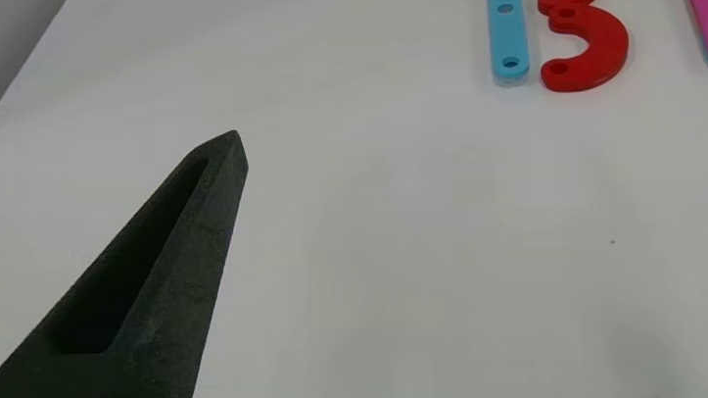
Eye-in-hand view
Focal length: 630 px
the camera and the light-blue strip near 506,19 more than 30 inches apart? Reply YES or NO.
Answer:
NO
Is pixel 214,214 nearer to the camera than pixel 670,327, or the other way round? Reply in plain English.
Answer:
Closer: pixel 214,214
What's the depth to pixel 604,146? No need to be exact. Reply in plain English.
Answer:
The camera is 11 inches from pixel 604,146.
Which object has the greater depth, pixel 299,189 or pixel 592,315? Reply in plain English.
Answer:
Pixel 299,189 is deeper.
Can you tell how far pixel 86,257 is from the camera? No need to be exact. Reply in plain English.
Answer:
Around 13 inches.
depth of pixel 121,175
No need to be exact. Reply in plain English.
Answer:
The depth is 14 inches.
